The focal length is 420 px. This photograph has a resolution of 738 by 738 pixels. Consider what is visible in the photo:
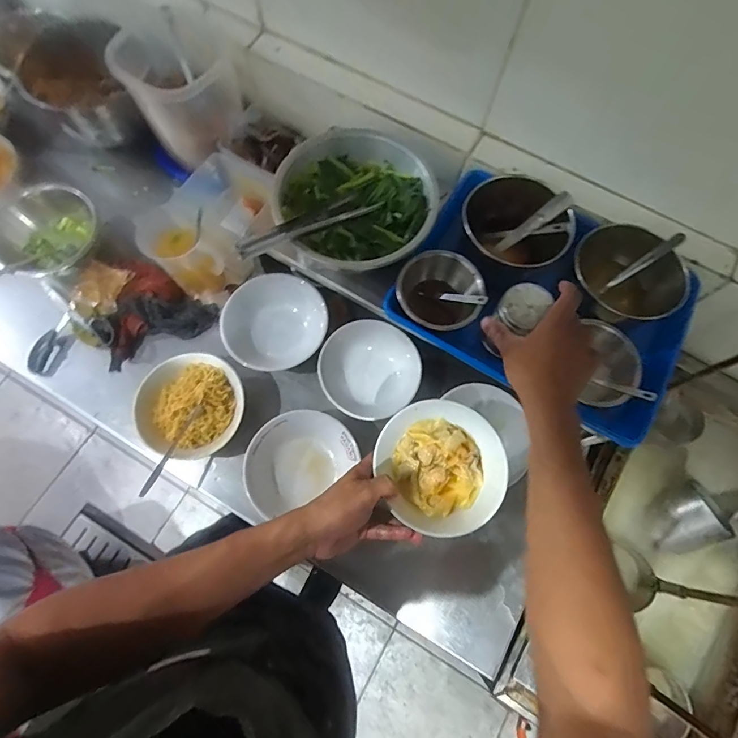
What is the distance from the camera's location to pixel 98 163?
812 mm

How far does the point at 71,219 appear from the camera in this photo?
75.4 cm

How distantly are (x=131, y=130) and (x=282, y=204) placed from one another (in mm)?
451

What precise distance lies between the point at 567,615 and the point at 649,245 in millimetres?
472

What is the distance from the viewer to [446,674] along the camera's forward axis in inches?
52.02

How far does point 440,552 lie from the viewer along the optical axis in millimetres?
611

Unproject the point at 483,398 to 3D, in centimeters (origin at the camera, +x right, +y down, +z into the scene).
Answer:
(17.5, 4.5, 64.2)

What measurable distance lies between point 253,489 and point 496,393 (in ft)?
1.251

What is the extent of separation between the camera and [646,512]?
0.719 metres

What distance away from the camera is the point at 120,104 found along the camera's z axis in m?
0.731

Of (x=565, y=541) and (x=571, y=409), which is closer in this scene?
(x=565, y=541)

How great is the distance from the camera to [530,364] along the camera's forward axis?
44.2 cm

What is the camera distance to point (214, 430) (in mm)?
617

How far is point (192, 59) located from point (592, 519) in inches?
33.14

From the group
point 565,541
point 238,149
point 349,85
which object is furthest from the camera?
point 238,149

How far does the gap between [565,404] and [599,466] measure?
0.322 m

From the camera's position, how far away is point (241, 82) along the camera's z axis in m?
0.709

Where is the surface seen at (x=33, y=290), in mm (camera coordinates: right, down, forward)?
(-803, -189, 1005)

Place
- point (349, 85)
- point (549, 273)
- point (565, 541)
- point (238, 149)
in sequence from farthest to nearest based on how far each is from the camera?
point (238, 149), point (349, 85), point (549, 273), point (565, 541)

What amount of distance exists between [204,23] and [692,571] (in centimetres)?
118.6

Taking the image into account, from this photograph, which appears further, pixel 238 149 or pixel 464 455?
pixel 238 149

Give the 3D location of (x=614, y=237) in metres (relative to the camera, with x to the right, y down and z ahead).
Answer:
(0.331, -0.177, 0.564)

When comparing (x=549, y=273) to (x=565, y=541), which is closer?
(x=565, y=541)
